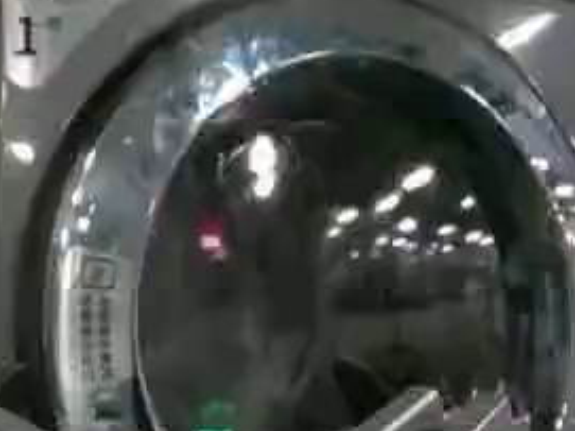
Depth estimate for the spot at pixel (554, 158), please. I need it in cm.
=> ~68.5 centimetres
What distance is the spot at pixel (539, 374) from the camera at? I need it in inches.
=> ~26.7 inches
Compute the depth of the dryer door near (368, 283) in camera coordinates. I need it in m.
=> ~0.655 metres
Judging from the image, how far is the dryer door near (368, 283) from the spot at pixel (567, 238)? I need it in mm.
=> ~179 millimetres
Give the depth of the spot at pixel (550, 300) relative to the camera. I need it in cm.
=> ~67.8 centimetres
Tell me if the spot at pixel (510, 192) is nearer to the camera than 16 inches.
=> no
